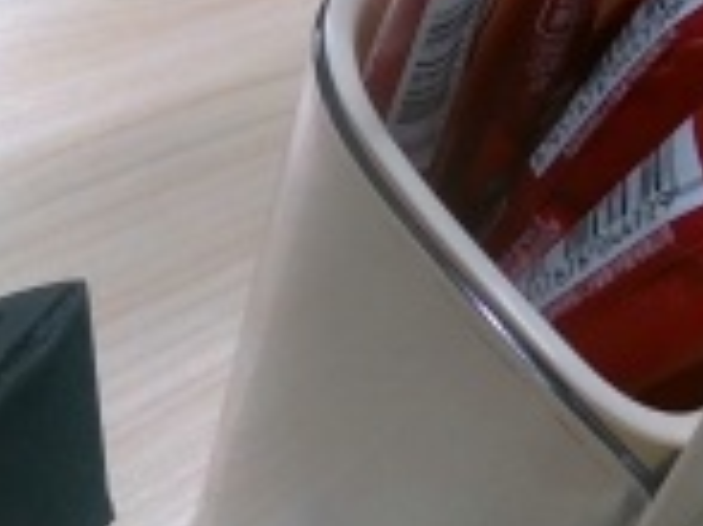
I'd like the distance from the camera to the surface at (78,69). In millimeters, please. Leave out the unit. 304
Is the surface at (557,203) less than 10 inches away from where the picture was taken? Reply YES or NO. YES.
